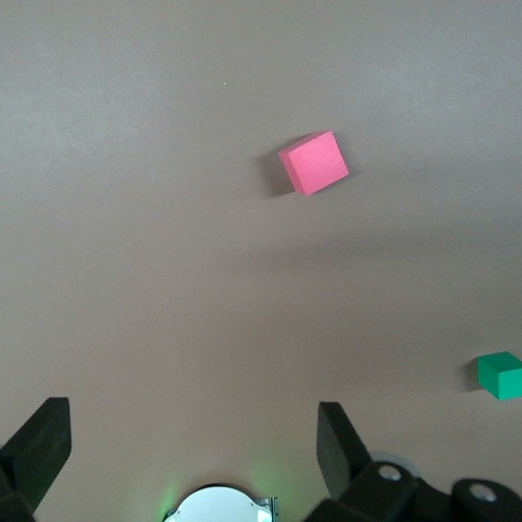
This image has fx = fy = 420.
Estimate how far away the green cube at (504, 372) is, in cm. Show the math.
Real size: about 7.2 cm
Endpoints: (504, 352), (504, 399)
Apparent size = 399 - 352 = 47 px
Distance from the camera = focal length * real size / apparent size = 420 * 7.2 / 47 = 64.3 cm
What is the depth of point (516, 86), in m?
0.560
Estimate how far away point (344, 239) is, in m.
0.609
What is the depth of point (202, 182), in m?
0.578
